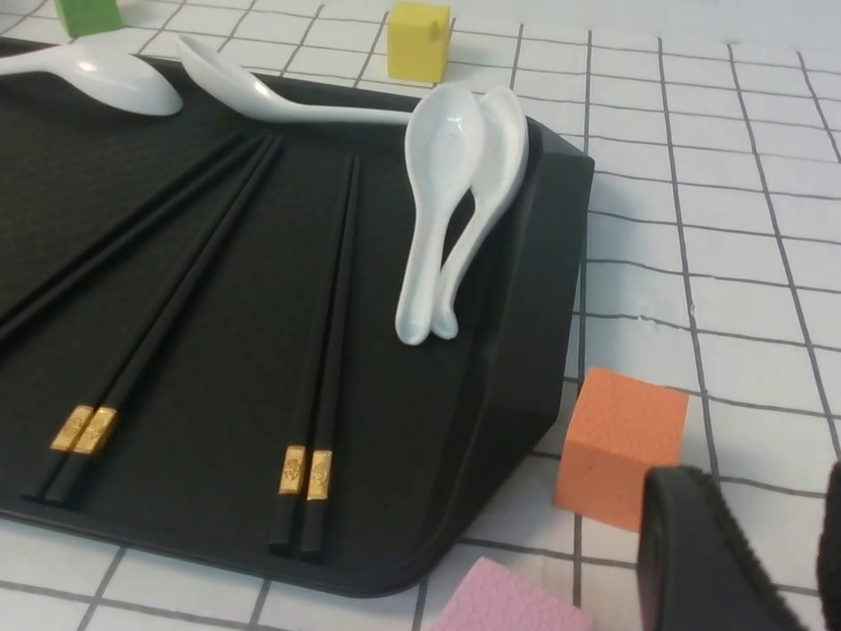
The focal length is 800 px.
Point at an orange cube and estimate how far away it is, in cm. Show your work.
Pixel: (619, 447)
Edges: (601, 521), (641, 381)
Apparent size = √((641 - 601)² + (521 - 381)²) = 146 px
Actual size ≈ 5.0 cm
Distance = focal length · actual size / apparent size = 800 · 5.0 / 146 = 27.4 cm
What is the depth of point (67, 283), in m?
0.371
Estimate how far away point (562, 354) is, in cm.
30.6
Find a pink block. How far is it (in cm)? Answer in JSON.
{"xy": [509, 607], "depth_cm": 22.2}
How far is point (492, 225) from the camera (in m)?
0.365
